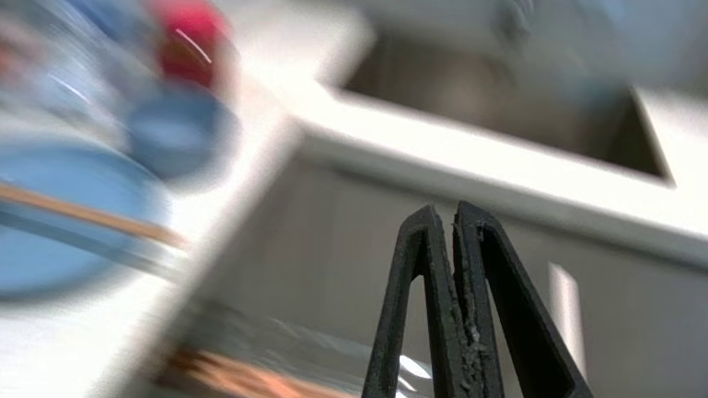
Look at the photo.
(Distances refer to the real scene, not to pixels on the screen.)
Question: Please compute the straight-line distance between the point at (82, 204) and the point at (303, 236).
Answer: They're about 339 millimetres apart.

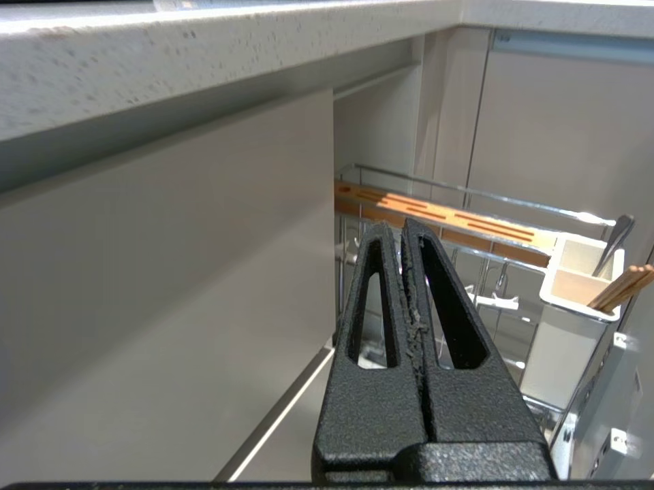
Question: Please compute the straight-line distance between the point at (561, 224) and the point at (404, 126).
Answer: They're about 321 millimetres apart.

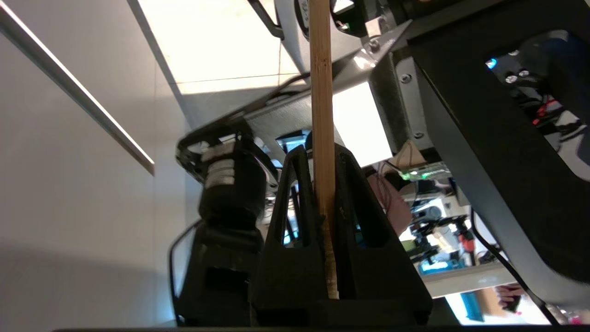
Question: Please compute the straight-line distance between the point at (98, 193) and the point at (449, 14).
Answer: They're about 531 millimetres apart.

